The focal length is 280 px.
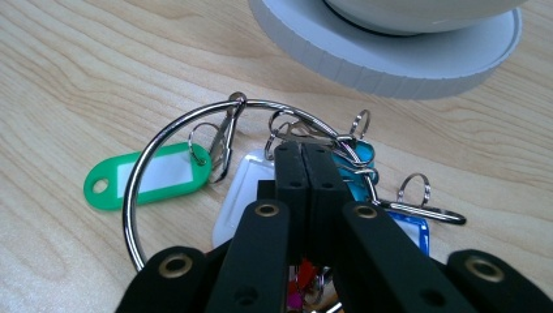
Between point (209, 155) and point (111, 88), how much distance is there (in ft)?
0.198

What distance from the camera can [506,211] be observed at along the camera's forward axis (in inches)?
4.80

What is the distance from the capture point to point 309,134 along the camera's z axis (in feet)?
0.387

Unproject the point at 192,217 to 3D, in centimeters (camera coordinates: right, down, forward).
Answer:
(-3.2, 2.3, 10.7)

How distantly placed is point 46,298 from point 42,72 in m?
0.100

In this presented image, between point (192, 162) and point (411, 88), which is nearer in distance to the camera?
point (192, 162)

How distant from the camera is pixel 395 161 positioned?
0.421 ft

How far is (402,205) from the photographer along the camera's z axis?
0.360ft

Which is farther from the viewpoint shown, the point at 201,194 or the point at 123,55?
the point at 123,55

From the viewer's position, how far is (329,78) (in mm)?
146

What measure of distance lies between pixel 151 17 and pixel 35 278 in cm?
13.3

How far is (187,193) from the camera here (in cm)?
10.8

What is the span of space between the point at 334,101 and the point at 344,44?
0.093 ft

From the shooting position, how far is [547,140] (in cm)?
14.4

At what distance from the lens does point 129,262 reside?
0.318 ft

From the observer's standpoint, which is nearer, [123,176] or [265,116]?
[123,176]

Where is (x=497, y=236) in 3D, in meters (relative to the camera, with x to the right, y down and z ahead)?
(0.092, 0.033, 0.116)

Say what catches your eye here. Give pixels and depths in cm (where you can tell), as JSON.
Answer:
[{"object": "large metal ring", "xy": [171, 136]}, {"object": "green tag", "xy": [146, 176], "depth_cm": 10.8}]
